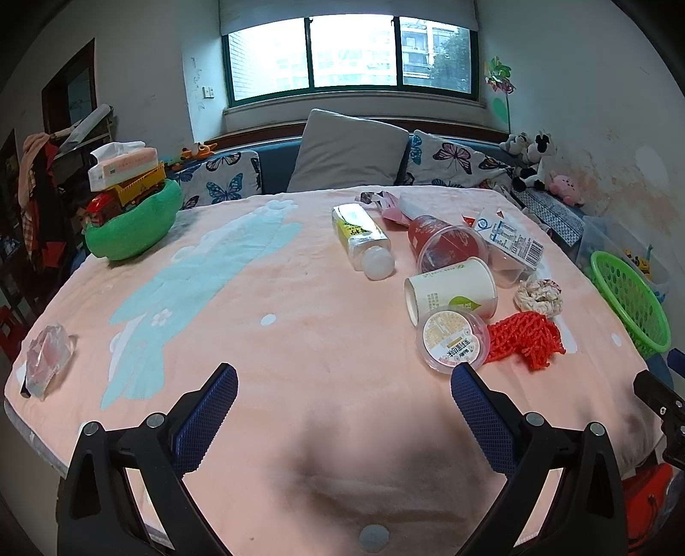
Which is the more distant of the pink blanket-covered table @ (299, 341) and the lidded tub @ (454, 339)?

pink blanket-covered table

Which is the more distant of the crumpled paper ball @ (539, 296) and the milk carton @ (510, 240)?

milk carton

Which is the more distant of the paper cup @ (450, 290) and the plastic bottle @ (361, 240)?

plastic bottle

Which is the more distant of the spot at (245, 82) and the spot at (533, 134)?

spot at (245, 82)

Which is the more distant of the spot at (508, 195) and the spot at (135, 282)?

spot at (508, 195)

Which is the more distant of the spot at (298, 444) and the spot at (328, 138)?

spot at (328, 138)

